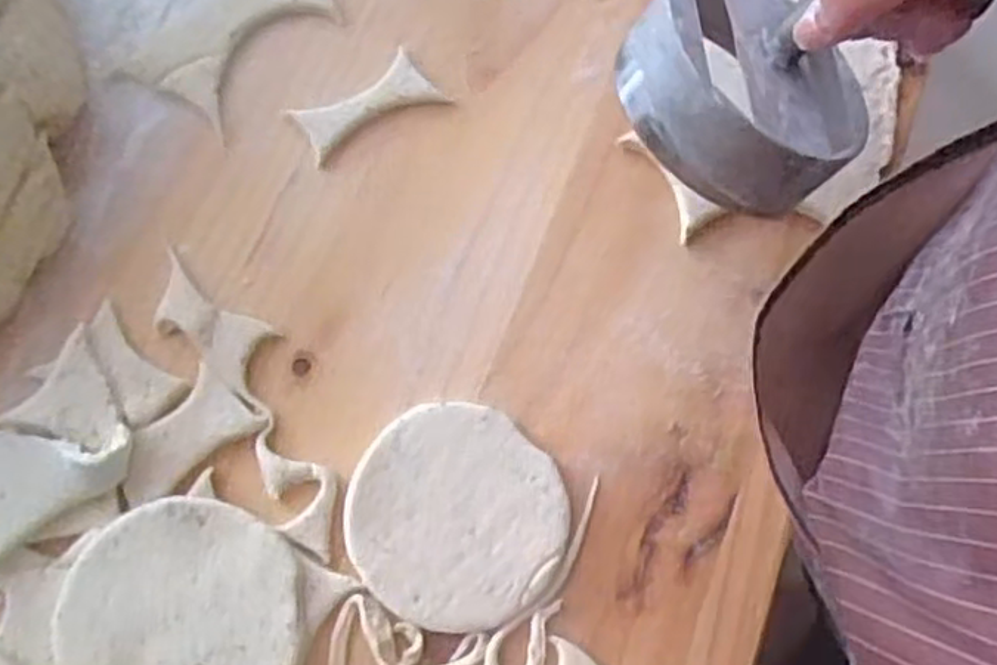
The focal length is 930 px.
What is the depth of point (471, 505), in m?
0.460
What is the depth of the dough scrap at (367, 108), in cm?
51.9
